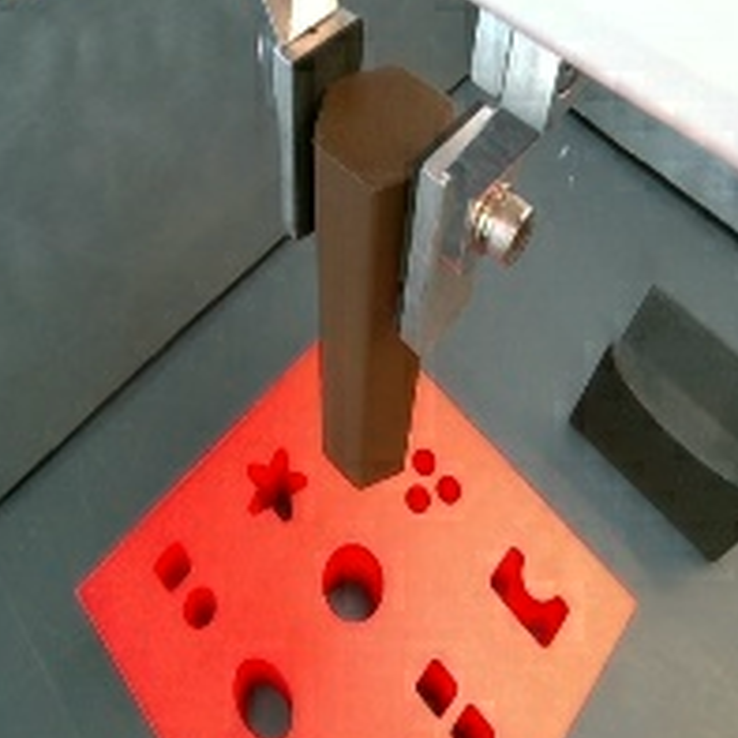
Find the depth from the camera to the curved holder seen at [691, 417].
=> Maybe 46.0 centimeters.
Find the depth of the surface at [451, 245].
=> Maybe 12.2 centimeters.
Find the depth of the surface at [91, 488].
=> Maybe 40.1 centimeters.
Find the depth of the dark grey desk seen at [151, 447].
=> Maybe 41.8 centimeters.
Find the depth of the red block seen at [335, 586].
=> Maybe 37.3 centimeters.
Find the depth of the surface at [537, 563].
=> Maybe 35.3 centimeters.
